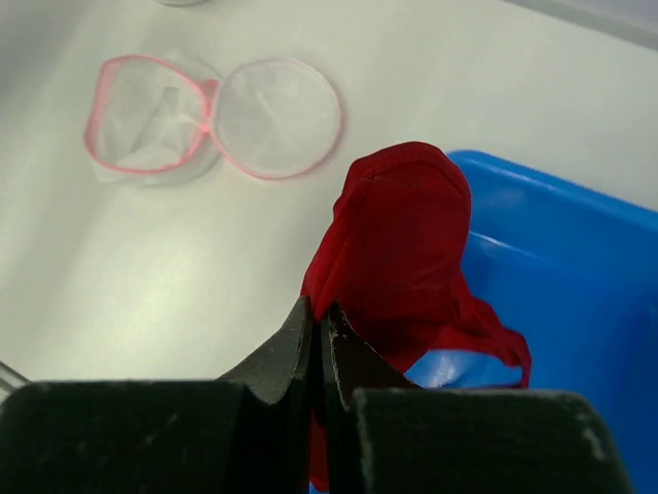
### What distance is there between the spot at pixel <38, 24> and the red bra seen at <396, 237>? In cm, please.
71.8

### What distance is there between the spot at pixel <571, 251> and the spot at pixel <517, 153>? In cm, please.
13.5

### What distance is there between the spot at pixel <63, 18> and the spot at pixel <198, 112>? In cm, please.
31.2

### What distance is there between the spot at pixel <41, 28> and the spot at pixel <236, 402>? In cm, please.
78.1

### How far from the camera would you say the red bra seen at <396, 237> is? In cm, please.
15.7

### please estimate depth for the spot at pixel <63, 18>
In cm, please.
59.3

